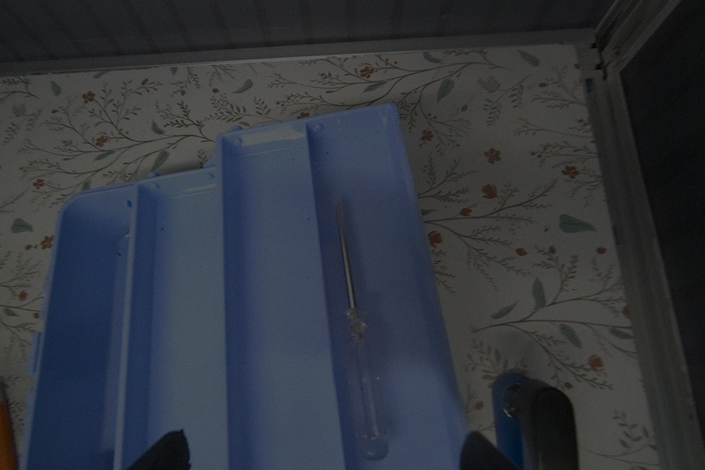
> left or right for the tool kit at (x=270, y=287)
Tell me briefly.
I'm going with left.
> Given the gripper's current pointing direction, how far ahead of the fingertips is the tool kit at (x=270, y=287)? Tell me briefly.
Still 0.118 meters.
